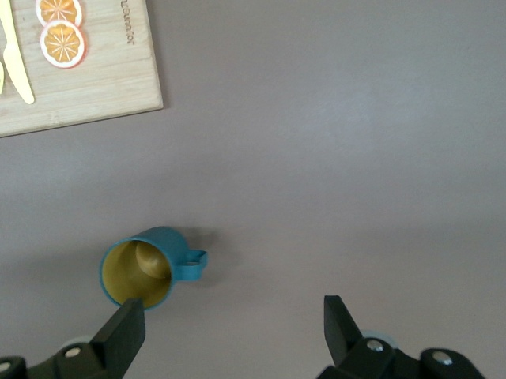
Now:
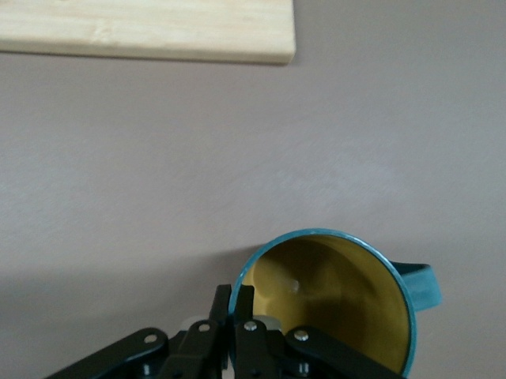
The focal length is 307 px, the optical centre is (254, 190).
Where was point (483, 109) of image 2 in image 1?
[302, 110]
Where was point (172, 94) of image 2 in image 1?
[100, 141]
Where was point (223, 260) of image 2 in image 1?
[142, 228]
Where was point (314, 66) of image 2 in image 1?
[179, 106]
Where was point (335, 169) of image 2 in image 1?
[199, 169]
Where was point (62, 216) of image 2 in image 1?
[60, 215]
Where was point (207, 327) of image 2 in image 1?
on the gripper
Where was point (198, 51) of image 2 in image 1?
[106, 116]
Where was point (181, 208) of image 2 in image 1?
[116, 204]
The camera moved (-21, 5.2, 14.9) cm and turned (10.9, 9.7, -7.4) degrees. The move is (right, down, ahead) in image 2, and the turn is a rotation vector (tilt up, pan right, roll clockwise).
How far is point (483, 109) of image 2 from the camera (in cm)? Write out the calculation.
In image 1: (302, 110)
Lens distortion: small
Without the rotation = (302, 110) rotated by (-10.9, -9.7, 7.4) degrees = (255, 174)
Parallax in x = 255 - 483 = -228 px
Pixels from centre = 255 - 254 = 1 px
Depth = (focal length * move right - pixels from centre * move ahead) / parallax = (307 * (-21) - 1 * 14.9) / (-228) = (-6447 - 14.9) / (-228) = -6461.9 / (-228) = 28.3 cm
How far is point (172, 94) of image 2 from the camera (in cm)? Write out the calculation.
In image 1: (100, 141)
Lens distortion: small
Without the rotation = (100, 141) rotated by (-10.9, -9.7, 7.4) degrees = (37, 173)
Parallax in x = 37 - 172 = -135 px
Pixels from centre = 37 - 254 = -217 px
Depth = (focal length * move right - pixels from centre * move ahead) / parallax = (307 * (-21) - (-217) * 14.9) / (-135) = (-6447 - (-3233.3)) / (-135) = -3213.7 / (-135) = 23.8 cm
